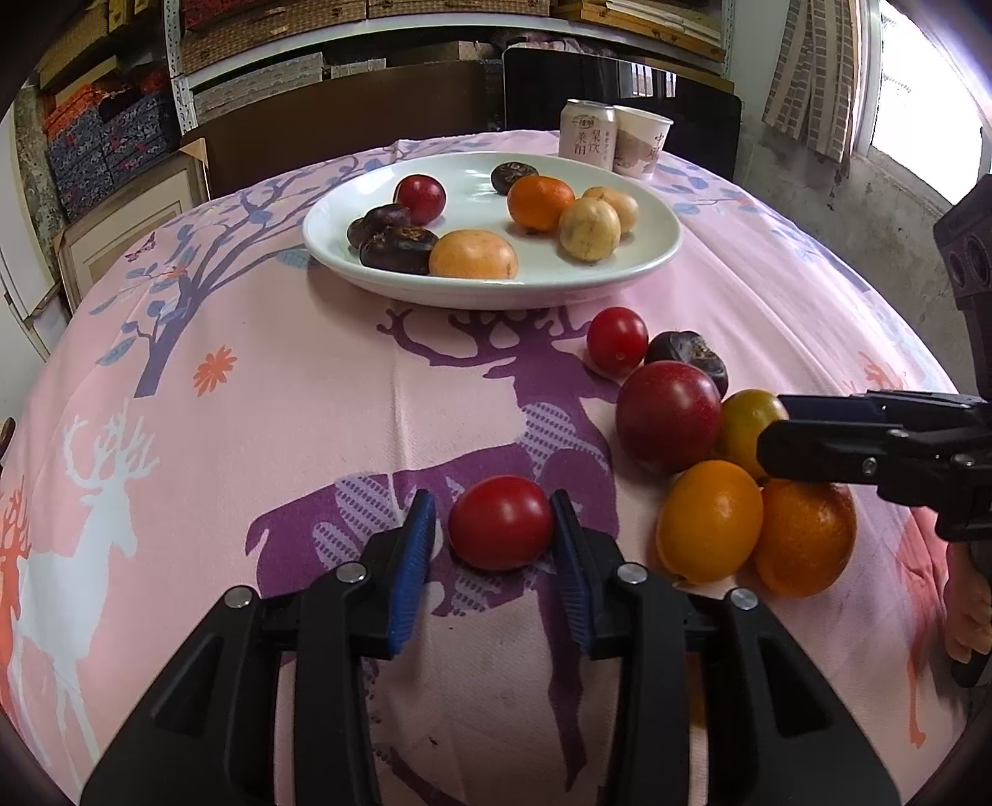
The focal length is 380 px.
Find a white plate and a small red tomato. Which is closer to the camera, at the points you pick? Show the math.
White plate: pixel (496, 290), depth ≈ 15.3 cm
Small red tomato: pixel (501, 522), depth ≈ 10.2 cm
Comparison: 10.2 < 15.3
Closer to the camera: small red tomato
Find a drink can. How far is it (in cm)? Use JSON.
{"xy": [585, 133], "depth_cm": 32.3}
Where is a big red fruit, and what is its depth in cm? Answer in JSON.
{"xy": [669, 415], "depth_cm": 11.6}
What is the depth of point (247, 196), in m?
0.361
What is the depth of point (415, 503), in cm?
11.3
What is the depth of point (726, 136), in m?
0.973
